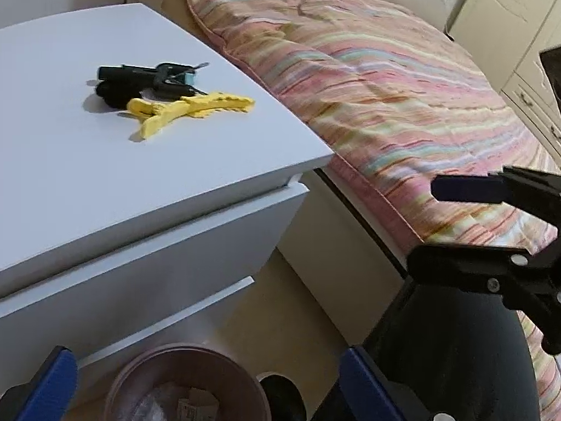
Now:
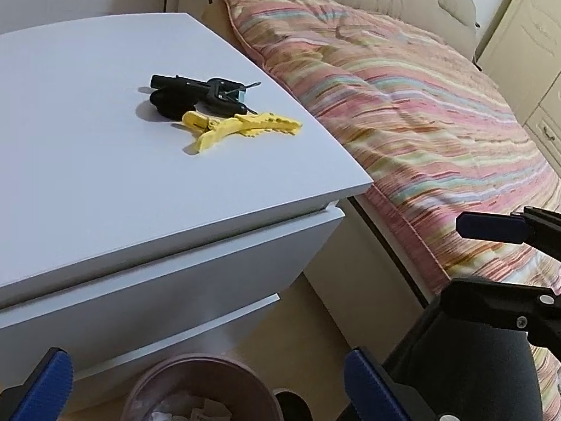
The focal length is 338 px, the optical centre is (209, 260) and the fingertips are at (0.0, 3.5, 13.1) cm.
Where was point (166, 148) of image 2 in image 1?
[116, 138]
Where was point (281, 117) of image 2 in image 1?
[231, 95]
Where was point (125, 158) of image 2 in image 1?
[73, 151]
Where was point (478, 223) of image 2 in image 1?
[451, 186]
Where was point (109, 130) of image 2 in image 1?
[58, 126]
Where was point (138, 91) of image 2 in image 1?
[87, 85]
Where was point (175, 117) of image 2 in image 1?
[121, 106]
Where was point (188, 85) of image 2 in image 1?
[134, 73]
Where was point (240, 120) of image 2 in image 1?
[187, 102]
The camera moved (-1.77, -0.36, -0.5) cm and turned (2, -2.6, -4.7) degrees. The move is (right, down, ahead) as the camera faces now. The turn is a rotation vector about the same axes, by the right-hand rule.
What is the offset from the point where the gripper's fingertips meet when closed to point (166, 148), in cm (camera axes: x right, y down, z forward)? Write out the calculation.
Same point in image 1: (116, 138)
Lens distortion: too large to triangulate
Estimated depth ≈ 22.5 cm
Right of the camera ≈ -3.0 cm
Down from the camera ≈ -7.8 cm
From the fingertips = (right, down, depth) - fingertips = (-3.0, -7.8, 22.5) - (0.0, 3.5, 13.1) = (-3.0, -11.3, 9.4) cm
Between the fingers? no
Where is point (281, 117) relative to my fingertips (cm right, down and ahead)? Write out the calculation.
Same point in image 1: (231, 95)
Lens distortion: too large to triangulate
Estimated depth ≈ 25.8 cm
Right of the camera ≈ 6.0 cm
Down from the camera ≈ -11.9 cm
From the fingertips = (right, down, depth) - fingertips = (6.0, -11.9, 25.8) - (0.0, 3.5, 13.1) = (6.0, -15.4, 12.7) cm
Between the fingers? no
